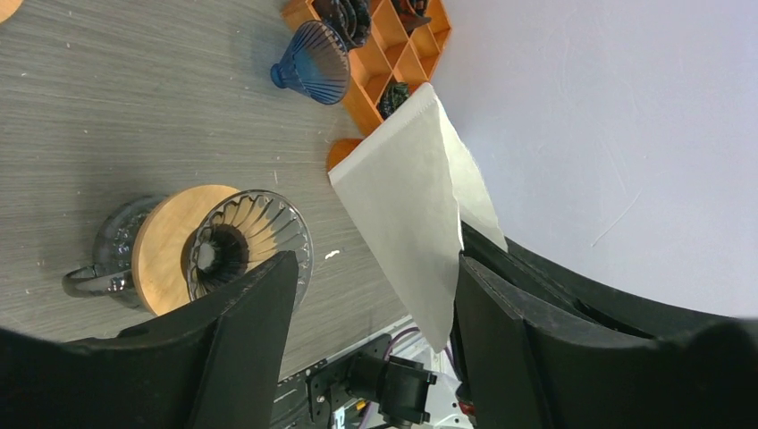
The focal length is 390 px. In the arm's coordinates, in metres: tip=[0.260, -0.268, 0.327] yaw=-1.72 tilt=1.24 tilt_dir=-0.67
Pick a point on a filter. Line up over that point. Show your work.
Filter: at (407, 197)
Where the gripper would land: (130, 257)
Error right in the picture ≈ 0.013 m
Error up in the picture ≈ 0.026 m
Picture right, in the arm's axes = (cos(yaw), sin(yaw)) = (cos(-1.72), sin(-1.72)) = (-0.149, -0.989)
Picture up, in the arm's axes = (-sin(yaw), cos(yaw)) = (0.989, -0.149)
Move = error right * picture right + error up * picture up = 0.013 * (-0.149, -0.989) + 0.026 * (0.989, -0.149) = (0.024, -0.017) m
Goal = tip + move = (0.260, -0.268) + (0.024, -0.017) = (0.284, -0.285) m
Length of the move = sqrt(0.024^2 + (-0.017)^2) = 0.029 m
Already lined up (within 0.02 m)? 0.029 >= 0.02, so no
